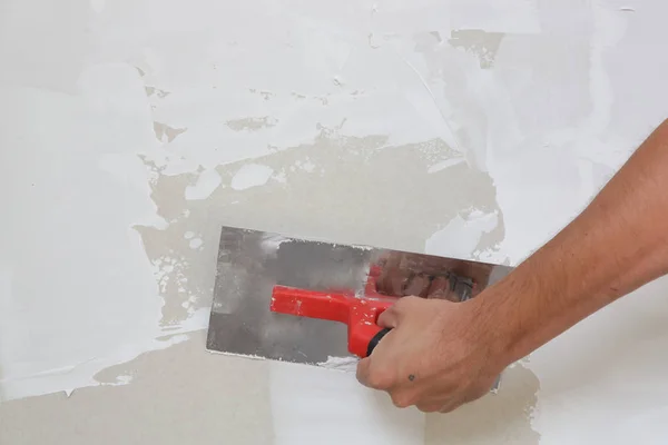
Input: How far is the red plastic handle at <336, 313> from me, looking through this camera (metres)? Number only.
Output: 0.820
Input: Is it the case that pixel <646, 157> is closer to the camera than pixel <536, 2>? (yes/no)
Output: yes
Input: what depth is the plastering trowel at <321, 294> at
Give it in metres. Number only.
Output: 0.825
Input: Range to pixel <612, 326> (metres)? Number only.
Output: 0.876
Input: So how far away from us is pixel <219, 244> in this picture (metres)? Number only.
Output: 0.849
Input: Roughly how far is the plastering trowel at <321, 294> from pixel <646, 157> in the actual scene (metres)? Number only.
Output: 0.315
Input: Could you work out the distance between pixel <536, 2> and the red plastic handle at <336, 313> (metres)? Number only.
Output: 0.368
